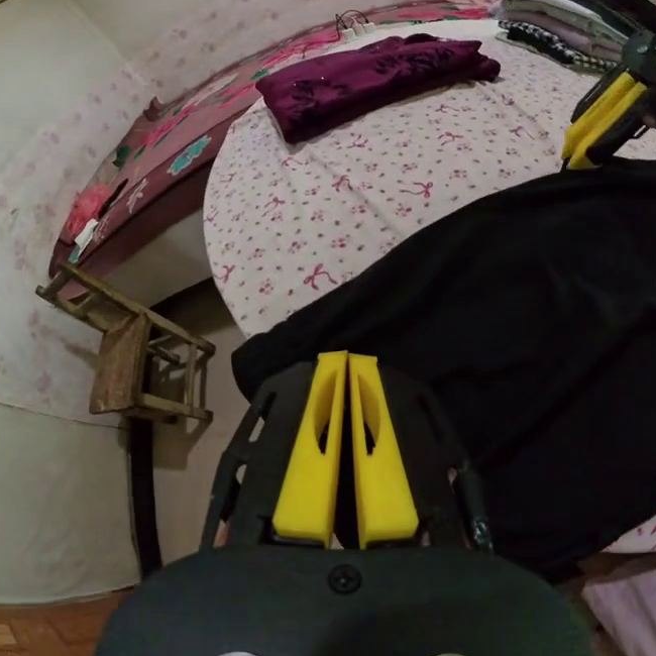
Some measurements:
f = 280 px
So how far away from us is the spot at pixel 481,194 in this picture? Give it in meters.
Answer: 0.303
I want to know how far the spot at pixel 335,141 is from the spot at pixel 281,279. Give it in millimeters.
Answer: 298
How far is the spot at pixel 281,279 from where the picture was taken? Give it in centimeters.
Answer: 36.3
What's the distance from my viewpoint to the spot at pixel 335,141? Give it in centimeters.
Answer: 45.7
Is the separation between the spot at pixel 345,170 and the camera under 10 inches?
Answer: nope
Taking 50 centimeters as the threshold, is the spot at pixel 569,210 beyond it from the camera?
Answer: nope
